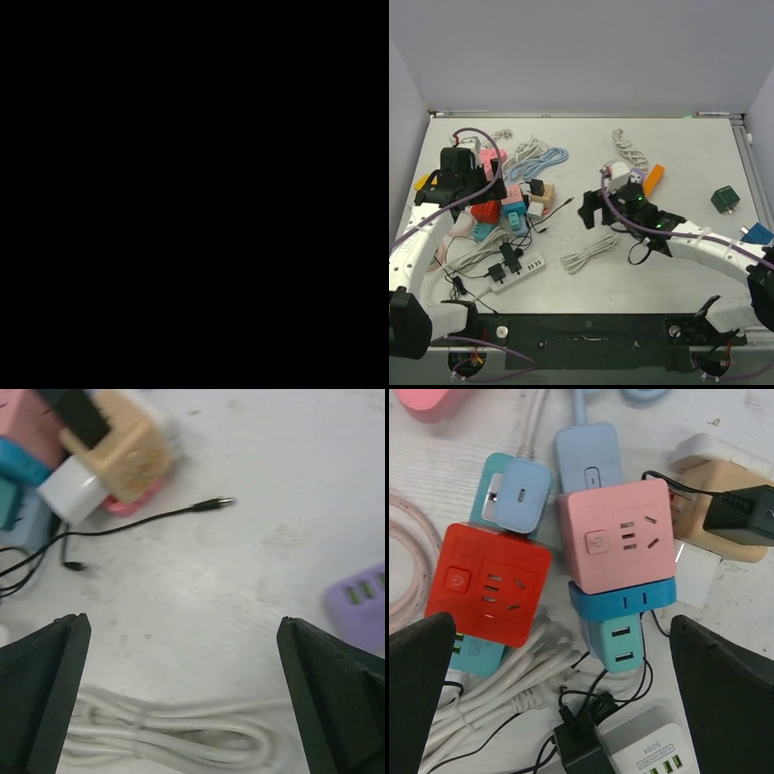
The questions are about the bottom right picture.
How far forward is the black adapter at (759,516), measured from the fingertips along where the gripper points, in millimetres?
66
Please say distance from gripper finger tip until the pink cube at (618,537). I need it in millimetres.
78
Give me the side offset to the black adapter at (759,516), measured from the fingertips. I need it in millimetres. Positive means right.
102
